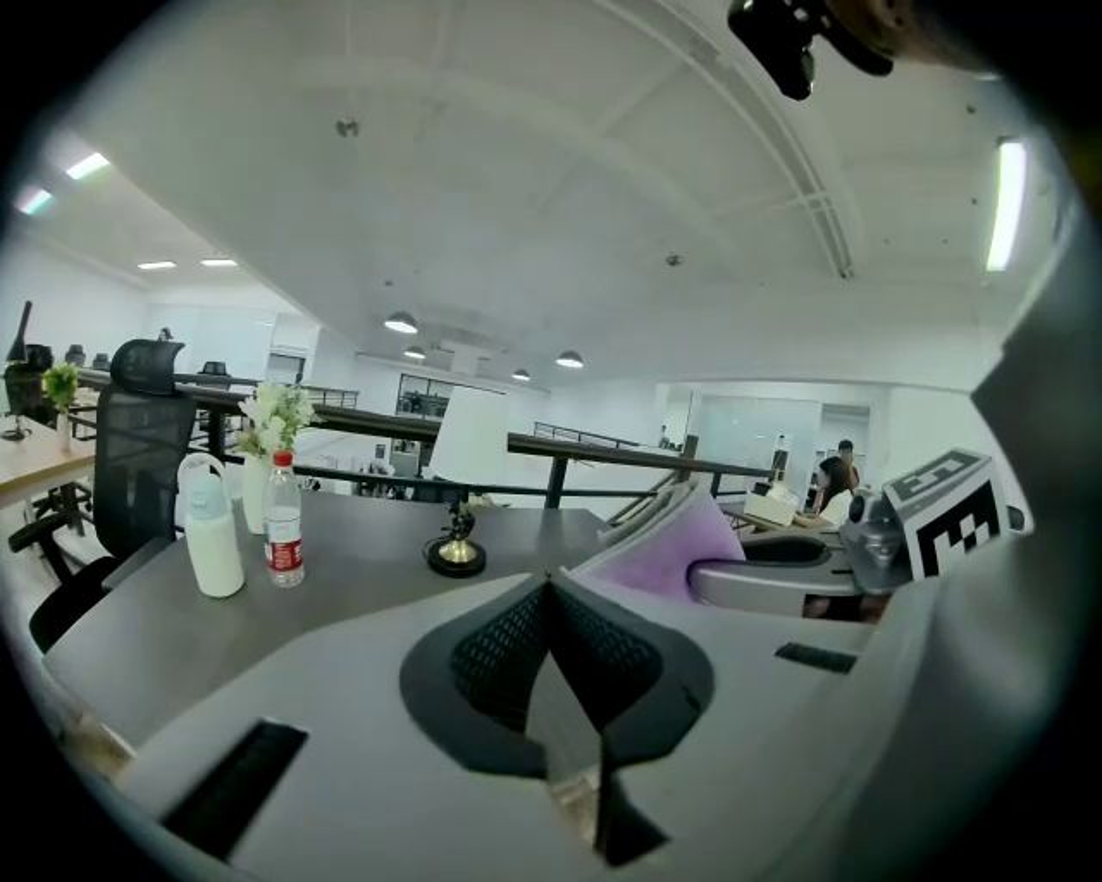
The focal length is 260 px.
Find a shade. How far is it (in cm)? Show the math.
Position in the image: (472, 441)
Edge pixels: (465, 483), (480, 390)
Apparent size = √((480 - 465)² + (483 - 390)²) = 94 px
Real size ≈ 17.3 cm
Depth = focal length · real size / apparent size = 260 · 17.3 / 94 = 47.9 cm
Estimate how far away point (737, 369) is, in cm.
306.4
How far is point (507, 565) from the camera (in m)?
0.563
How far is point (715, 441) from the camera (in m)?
4.720
